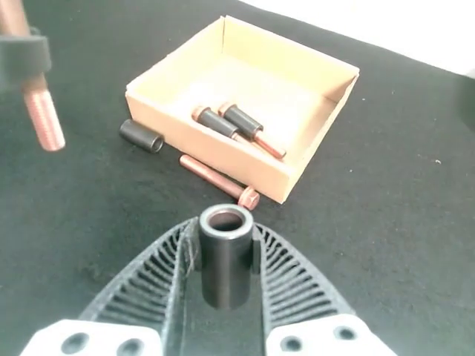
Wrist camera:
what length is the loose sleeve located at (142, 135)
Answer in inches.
1.5 in

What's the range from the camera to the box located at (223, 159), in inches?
10.5 in

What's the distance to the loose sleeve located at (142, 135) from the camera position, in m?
0.283 m

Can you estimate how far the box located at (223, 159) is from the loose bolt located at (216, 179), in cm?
1.8 cm

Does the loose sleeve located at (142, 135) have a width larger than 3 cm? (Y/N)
N

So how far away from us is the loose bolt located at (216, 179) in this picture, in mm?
270 mm

